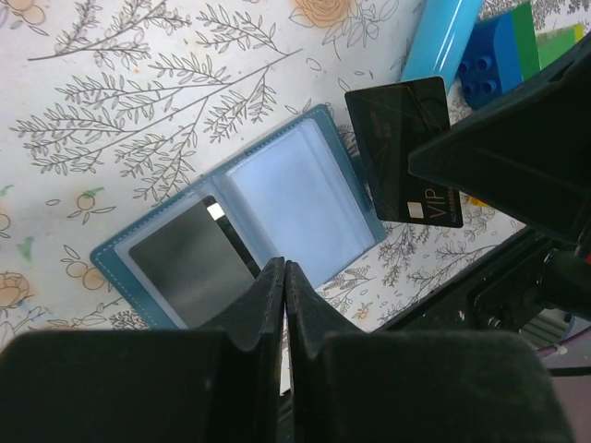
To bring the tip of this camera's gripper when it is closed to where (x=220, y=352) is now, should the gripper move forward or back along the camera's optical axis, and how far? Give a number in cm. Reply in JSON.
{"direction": "back", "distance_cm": 11.7}

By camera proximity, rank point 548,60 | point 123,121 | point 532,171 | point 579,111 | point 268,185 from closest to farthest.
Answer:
point 579,111 < point 532,171 < point 123,121 < point 268,185 < point 548,60

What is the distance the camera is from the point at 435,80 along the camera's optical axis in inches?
6.44

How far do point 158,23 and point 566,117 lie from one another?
0.19 meters

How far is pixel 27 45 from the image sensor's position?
0.535 ft

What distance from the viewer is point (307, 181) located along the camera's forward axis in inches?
8.64

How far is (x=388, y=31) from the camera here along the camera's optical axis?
23.3 centimetres

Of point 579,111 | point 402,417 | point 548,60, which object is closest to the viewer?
point 402,417

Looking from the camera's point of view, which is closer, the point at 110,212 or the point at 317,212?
the point at 110,212

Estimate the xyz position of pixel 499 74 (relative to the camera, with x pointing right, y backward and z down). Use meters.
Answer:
(0.139, -0.236, -0.099)

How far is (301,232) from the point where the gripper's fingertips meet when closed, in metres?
0.08

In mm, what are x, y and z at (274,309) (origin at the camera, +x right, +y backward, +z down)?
(-4, -92, 22)

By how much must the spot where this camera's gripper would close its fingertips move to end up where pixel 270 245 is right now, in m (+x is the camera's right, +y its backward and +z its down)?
(-0.009, -0.070, -0.006)

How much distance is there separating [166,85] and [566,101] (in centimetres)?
17.7

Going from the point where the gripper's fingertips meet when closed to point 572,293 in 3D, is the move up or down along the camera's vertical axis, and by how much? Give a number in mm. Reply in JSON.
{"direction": "down", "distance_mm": 42}

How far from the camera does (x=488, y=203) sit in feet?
0.55

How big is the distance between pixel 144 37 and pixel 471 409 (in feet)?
0.68

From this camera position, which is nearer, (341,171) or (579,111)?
(579,111)

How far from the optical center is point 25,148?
0.17m

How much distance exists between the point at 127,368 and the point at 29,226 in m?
0.19

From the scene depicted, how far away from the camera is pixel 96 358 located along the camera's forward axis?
0.105ft

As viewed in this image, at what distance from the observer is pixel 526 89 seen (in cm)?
14.0

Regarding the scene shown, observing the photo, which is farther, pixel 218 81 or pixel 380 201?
pixel 380 201

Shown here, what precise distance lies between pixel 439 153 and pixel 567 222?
2.38 inches

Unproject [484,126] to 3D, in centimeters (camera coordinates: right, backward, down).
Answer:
(8.3, -15.3, -4.2)

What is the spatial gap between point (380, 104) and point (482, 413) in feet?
0.59

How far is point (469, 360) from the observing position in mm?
32
